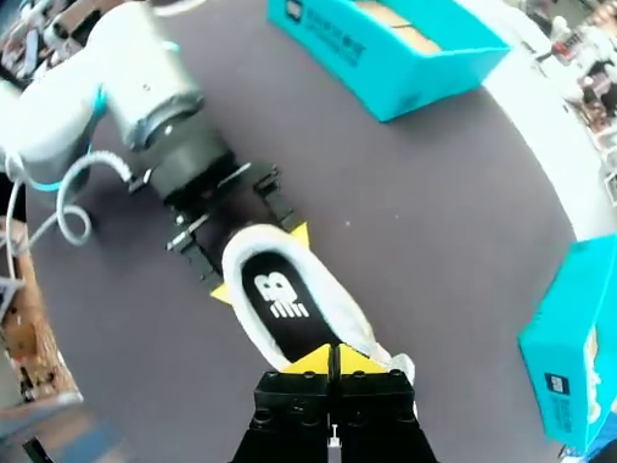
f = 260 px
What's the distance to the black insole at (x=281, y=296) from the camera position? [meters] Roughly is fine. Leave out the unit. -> 0.25
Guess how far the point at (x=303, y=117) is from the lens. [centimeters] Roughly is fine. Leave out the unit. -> 34
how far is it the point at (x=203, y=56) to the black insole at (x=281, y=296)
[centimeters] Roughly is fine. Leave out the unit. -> 44
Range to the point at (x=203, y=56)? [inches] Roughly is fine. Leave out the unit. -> 14
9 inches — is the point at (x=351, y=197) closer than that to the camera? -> no
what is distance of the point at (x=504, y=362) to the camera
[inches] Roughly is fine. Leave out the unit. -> 11
